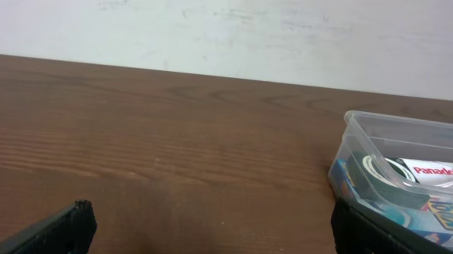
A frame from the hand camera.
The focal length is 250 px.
From fingertips to the container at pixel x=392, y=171, what's the distance? A rough figure will do.
Answer:
23 cm
